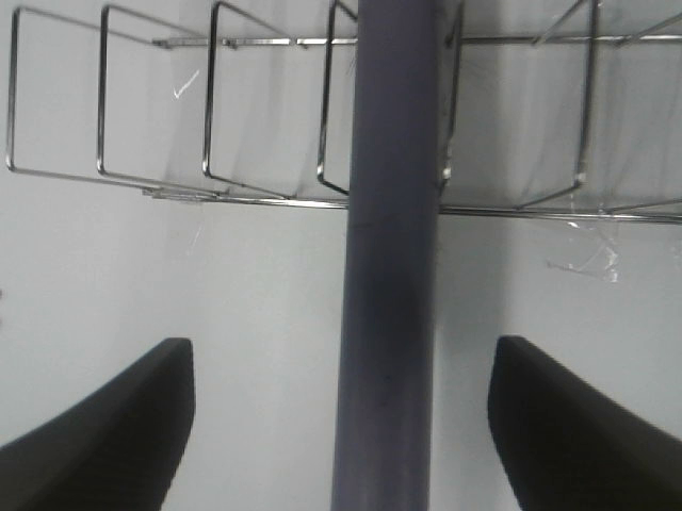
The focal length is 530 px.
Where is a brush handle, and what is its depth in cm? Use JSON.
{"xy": [392, 266], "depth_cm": 16.6}
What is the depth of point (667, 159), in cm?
24.5
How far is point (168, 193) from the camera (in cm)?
28.5
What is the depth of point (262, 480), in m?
0.285
